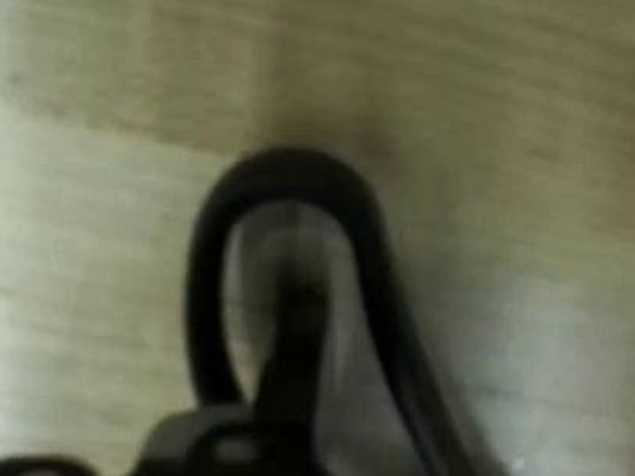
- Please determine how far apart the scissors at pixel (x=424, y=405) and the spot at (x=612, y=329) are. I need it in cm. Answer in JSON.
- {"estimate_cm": 2.8}
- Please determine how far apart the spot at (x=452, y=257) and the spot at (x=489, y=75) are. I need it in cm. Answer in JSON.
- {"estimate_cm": 2.6}
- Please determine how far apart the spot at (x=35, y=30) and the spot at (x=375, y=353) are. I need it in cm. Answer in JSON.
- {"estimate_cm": 6.2}
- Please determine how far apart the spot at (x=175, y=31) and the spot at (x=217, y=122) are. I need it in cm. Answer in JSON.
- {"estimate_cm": 1.3}
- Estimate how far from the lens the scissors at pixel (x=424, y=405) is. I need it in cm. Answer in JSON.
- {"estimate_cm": 15.8}
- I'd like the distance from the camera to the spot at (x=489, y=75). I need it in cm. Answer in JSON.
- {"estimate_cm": 14.6}
